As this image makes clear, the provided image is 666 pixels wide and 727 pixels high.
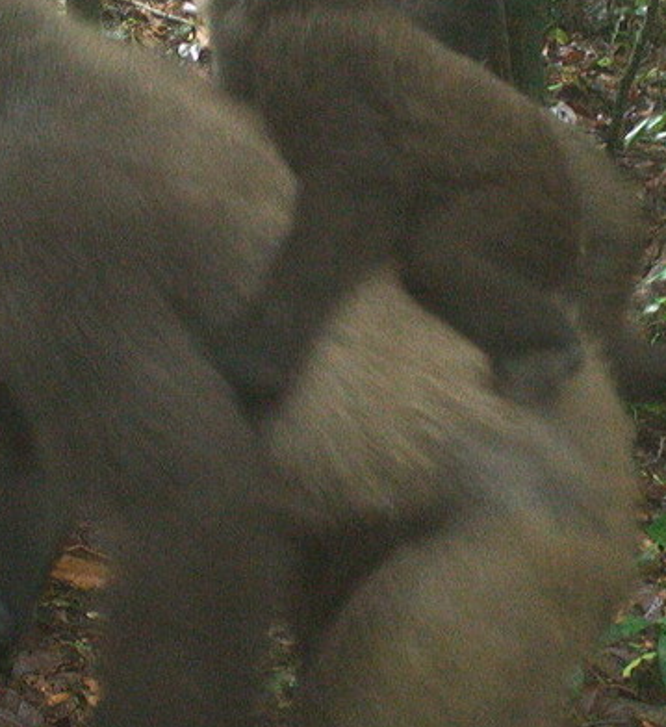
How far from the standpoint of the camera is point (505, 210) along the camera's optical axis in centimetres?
338

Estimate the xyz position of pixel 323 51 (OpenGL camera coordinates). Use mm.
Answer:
(-18, 625, -3433)

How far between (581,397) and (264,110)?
0.86 metres

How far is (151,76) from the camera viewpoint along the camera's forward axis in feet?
11.0

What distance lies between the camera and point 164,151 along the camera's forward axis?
3.19 metres

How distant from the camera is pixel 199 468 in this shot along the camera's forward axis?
291 cm

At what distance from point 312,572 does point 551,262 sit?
0.79m

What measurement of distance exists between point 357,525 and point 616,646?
1563 mm

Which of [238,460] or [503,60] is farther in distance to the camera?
[503,60]

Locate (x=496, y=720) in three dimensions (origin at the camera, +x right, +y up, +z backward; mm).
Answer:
(285, -625, -3047)

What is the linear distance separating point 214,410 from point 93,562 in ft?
6.25

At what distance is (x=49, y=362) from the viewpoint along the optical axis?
2.94m

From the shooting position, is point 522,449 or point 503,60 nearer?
point 522,449

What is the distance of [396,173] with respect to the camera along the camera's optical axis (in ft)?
11.0

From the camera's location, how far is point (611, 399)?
357 centimetres

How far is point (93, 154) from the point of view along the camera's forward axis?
3100 millimetres

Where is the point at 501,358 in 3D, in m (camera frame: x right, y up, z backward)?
(0.33, 0.01, -3.36)

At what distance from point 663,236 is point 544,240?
10.3ft

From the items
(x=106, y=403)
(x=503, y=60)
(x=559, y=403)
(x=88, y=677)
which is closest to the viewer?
(x=106, y=403)

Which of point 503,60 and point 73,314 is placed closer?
point 73,314

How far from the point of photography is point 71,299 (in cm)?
294

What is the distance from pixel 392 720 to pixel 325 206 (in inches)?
37.9

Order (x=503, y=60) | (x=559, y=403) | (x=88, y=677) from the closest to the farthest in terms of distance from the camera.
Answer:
(x=559, y=403)
(x=88, y=677)
(x=503, y=60)
